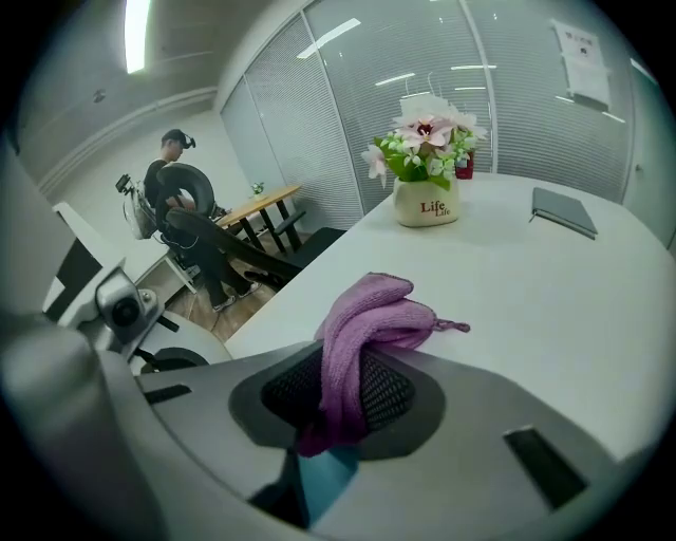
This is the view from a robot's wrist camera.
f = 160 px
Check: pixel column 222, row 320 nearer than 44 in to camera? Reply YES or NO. NO
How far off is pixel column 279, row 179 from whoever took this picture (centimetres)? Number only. 203.3
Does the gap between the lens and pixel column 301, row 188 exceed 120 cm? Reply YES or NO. YES
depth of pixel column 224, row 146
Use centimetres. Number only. 214.7
